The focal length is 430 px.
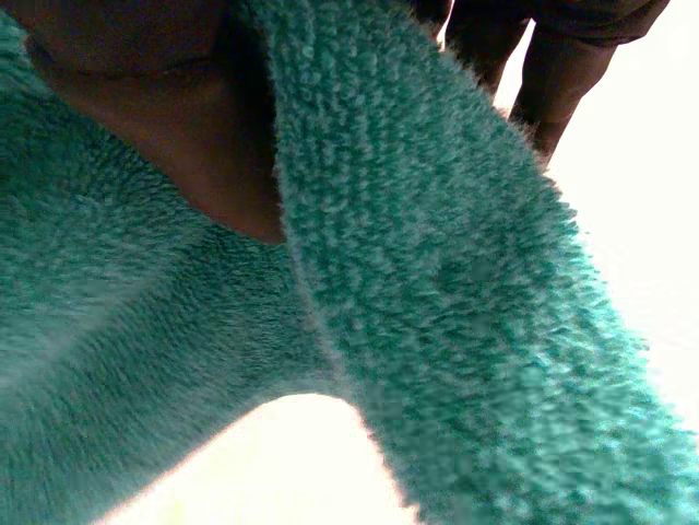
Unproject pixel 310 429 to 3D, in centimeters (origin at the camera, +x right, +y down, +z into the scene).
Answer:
(-4.3, 20.7, 52.3)

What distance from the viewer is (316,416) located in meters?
0.528

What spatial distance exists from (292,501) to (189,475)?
0.444ft

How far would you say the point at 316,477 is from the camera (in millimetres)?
499

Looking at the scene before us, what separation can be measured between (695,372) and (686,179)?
0.845 feet

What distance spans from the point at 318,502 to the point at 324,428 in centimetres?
8.0

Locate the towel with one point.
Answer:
(437, 284)

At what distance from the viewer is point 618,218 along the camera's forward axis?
56.1cm

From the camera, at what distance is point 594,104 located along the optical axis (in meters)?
0.640

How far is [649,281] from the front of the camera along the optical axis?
1.709 feet

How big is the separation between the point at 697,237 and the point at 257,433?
23.64 inches

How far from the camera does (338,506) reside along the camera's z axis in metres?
0.482

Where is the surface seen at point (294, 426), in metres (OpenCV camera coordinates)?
(-0.063, 0.205, 0.528)

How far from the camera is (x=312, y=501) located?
489mm

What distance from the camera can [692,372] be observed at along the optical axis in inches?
18.57
